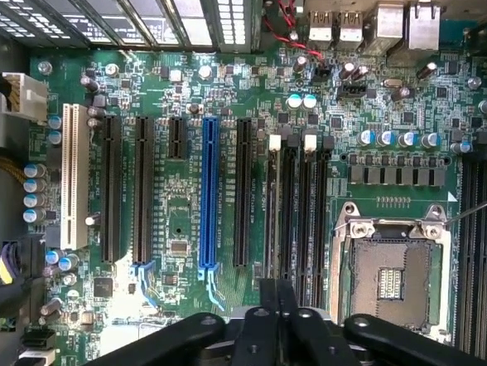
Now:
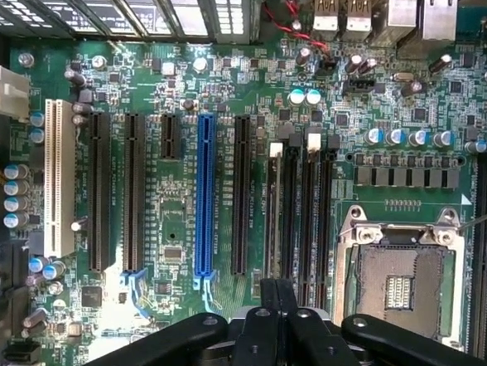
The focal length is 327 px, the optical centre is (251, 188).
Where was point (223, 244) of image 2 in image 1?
[226, 238]
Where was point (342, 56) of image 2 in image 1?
[336, 64]
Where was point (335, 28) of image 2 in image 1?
[329, 38]
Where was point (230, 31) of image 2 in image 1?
[233, 42]
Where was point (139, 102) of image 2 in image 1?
[148, 106]
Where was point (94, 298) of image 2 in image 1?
[106, 289]
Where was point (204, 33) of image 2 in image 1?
[209, 43]
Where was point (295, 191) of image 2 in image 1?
[293, 189]
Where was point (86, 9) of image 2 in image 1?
[101, 21]
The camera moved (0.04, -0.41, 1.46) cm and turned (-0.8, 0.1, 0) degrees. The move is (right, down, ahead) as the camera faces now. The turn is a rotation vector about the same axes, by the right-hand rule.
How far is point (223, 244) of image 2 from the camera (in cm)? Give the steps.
In image 1: (226, 238)
Lens distortion: small
With the camera's turn undone = (226, 238) rotated by (0.8, -0.1, 0) degrees = (225, 233)
Parallax in y = 233 - 244 = -11 px
Pixels from centre = 233 - 188 = 45 px
Depth = (focal length · move down - pixels from centre · move ahead) / parallax = (327 · (-0.41) - 45 · 1.46) / (-11) = (-134.07 - 65.7) / (-11) = -199.77 / (-11) = 18.2 cm
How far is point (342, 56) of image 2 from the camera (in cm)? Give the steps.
In image 1: (336, 64)
Lens distortion: small
With the camera's turn undone = (336, 64) rotated by (0.8, -0.1, 0) degrees = (336, 59)
Parallax in x = 336 - 342 = -6 px, too small to triangulate
Depth ≈ 18.7 cm
